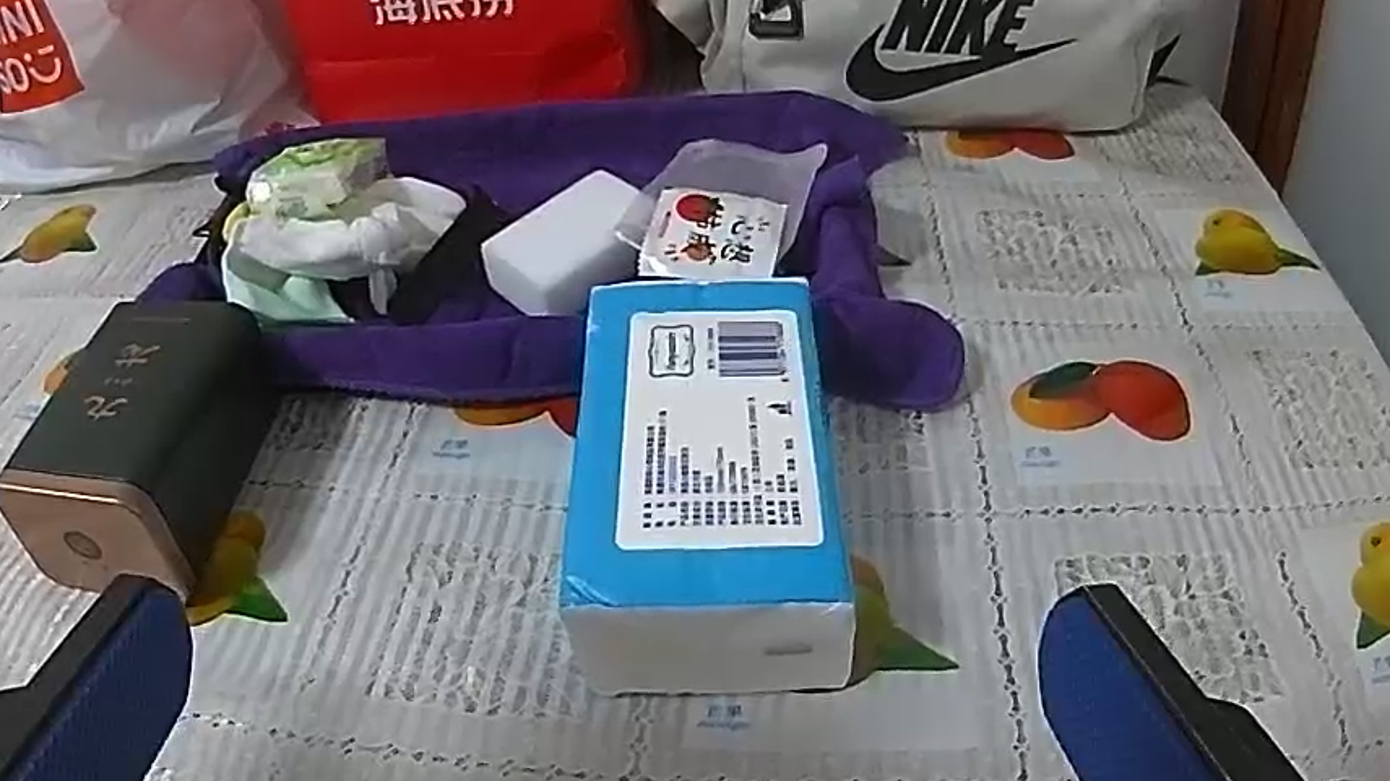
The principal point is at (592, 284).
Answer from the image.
Where is the blue tissue pack located with respect to the camera? Answer as x, y, z in m, with axes x right, y up, z backward. (0.025, -0.077, -0.297)
